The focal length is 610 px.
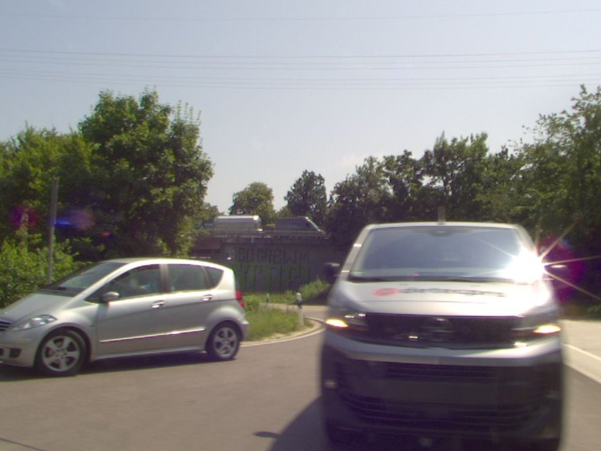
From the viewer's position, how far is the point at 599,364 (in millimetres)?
8926

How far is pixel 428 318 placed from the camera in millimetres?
4186

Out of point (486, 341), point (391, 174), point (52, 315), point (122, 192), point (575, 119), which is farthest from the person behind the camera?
point (391, 174)

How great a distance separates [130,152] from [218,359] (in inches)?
568

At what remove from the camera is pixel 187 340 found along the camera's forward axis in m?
9.19

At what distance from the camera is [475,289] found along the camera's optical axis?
4591mm

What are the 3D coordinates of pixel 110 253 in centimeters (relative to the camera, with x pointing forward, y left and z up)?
(2118, 654, -91)

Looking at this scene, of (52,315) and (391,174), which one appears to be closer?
(52,315)

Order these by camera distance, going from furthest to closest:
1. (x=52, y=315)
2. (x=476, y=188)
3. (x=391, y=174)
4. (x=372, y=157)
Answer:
(x=391, y=174), (x=372, y=157), (x=476, y=188), (x=52, y=315)

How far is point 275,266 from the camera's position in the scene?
63017 millimetres

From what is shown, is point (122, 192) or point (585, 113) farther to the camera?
point (585, 113)

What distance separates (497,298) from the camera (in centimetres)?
437

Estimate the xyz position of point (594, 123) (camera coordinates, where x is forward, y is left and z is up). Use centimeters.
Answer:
(3030, -1483, 493)

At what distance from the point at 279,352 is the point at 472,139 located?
160 feet

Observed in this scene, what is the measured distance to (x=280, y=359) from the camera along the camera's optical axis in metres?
10.1

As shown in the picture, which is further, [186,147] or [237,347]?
[186,147]

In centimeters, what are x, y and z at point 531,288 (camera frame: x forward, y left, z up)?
(445, -172, -45)

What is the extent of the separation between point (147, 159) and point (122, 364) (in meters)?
14.1

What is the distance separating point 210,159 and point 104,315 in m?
16.1

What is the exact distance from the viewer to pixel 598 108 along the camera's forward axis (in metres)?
31.0

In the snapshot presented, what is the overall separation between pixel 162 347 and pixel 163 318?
414 mm

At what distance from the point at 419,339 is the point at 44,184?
21798 mm

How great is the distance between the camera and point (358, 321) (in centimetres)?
460
